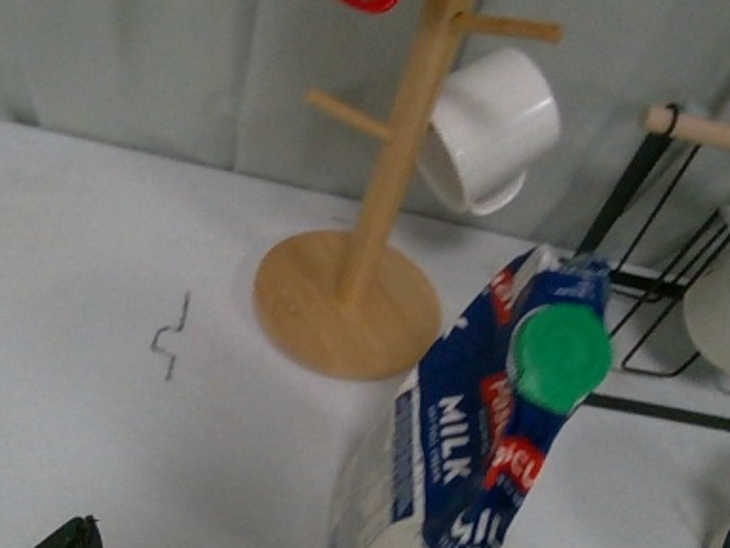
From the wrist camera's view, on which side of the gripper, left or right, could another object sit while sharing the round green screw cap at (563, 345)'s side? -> Right.
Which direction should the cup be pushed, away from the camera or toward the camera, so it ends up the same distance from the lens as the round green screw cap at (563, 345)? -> Toward the camera.
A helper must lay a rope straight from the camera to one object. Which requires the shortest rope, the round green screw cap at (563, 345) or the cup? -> The round green screw cap.
